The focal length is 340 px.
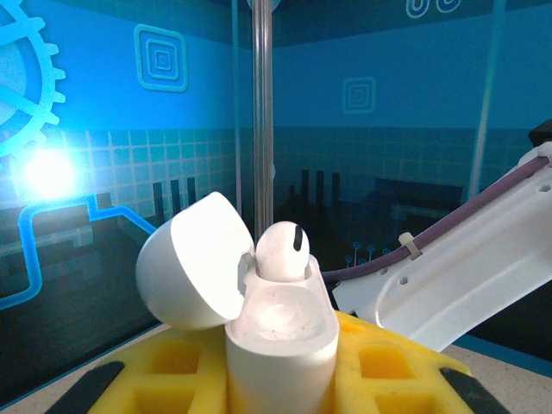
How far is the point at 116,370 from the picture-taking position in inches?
2.40

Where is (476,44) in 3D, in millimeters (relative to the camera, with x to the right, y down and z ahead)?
(350, -283, 579)

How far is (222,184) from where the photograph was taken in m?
0.822

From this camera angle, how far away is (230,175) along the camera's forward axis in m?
0.838

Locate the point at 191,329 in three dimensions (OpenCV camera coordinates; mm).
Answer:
(-16, 24, 65)

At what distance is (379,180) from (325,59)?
29.6 centimetres

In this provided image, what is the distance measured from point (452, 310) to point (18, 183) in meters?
0.578

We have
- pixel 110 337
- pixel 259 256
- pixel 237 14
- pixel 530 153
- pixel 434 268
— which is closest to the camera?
pixel 259 256

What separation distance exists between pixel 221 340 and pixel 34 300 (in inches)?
23.91

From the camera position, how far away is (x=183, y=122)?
0.708 metres

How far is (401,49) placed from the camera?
2.142 ft

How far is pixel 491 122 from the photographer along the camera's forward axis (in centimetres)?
59.1

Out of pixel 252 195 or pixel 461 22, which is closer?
pixel 461 22

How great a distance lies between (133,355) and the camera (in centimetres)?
6.5

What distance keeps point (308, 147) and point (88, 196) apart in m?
0.491

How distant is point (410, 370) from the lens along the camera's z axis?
0.062 meters

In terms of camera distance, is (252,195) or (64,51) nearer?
(64,51)

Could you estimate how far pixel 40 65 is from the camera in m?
0.497

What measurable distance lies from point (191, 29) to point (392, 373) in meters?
0.770

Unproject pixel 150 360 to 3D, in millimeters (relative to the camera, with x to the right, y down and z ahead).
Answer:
(-24, 30, 64)

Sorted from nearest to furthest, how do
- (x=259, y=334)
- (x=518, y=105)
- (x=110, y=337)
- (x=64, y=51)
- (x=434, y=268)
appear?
1. (x=259, y=334)
2. (x=434, y=268)
3. (x=64, y=51)
4. (x=518, y=105)
5. (x=110, y=337)

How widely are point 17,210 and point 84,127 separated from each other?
0.165 meters

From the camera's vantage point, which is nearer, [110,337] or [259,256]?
[259,256]
